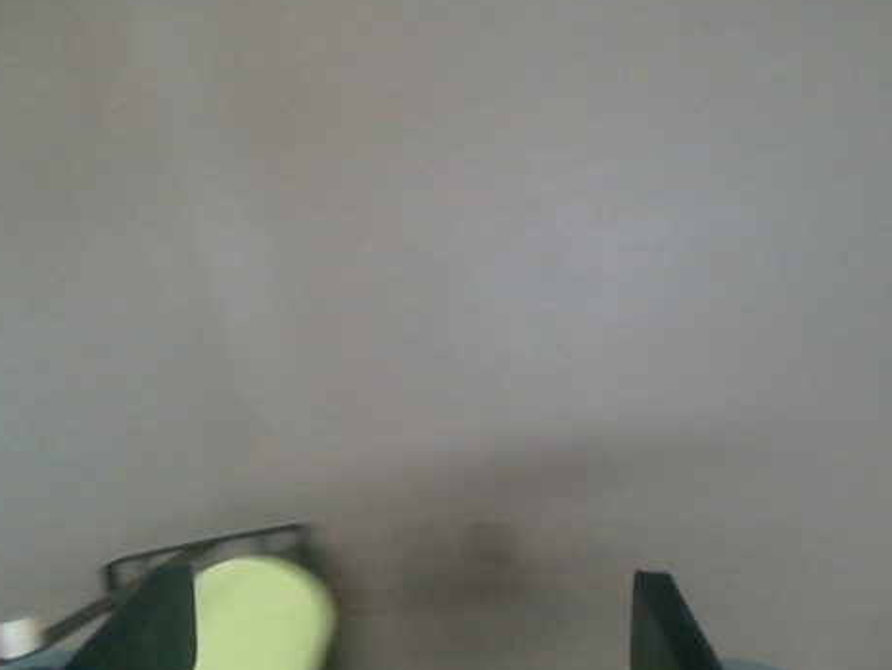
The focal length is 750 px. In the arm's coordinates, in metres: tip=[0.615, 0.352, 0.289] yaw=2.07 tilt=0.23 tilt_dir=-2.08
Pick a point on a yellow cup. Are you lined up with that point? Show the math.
Yellow cup: pixel (246, 669)
Where the gripper would land: (506, 449)
Error right in the image ≈ -0.102 m
Error up in the image ≈ -0.079 m
Image right, in the arm's axes = (cos(yaw), sin(yaw)) = (cos(2.07), sin(2.07)) = (-0.479, 0.878)
Image up, in the arm's axes = (-sin(yaw), cos(yaw)) = (-0.878, -0.479)
Move = error right × image right + error up × image up = -0.102 × (-0.479, 0.878) + (-0.079) × (-0.878, -0.479) = (0.118, -0.052) m
Target = tip + move = (0.615, 0.352) + (0.118, -0.052) = (0.733, 0.300) m
Length of the move = √(0.118² + (-0.052)²) = 0.129 m
Lined up (within 0.02 m)? 0.129 ≥ 0.02, so no
